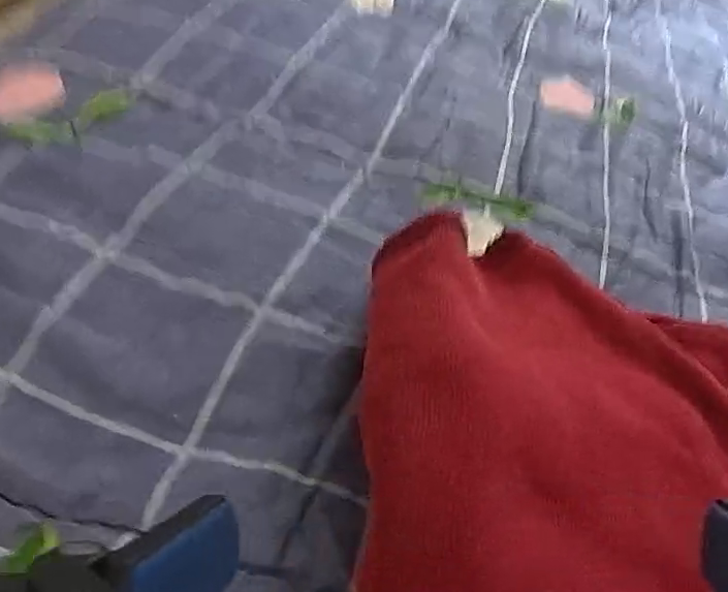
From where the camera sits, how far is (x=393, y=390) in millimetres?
223

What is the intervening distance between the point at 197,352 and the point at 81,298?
49 millimetres

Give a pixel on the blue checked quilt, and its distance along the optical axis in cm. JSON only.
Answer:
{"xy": [154, 225], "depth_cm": 30.7}

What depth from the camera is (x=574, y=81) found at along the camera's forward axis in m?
0.529

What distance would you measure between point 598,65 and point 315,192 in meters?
0.327

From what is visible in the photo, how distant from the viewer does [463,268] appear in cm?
26.8

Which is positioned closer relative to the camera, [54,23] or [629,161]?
[54,23]

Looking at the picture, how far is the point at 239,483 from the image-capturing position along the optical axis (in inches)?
9.38

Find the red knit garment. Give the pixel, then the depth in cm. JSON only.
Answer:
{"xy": [567, 463], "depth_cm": 21.1}

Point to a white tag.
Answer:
(484, 232)

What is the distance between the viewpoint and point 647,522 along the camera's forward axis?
0.204 meters

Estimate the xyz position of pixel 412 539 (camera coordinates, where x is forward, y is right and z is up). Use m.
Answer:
(0.186, 0.011, -0.061)

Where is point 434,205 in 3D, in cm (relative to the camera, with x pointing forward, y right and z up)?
(37.3, 3.4, 4.4)

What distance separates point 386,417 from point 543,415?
0.153 ft

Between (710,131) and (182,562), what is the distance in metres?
0.558

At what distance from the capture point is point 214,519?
0.430 ft

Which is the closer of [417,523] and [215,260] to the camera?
[417,523]

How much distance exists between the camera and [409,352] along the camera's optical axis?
0.232 metres

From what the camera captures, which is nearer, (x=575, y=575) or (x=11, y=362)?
(x=575, y=575)

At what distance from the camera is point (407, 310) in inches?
9.76
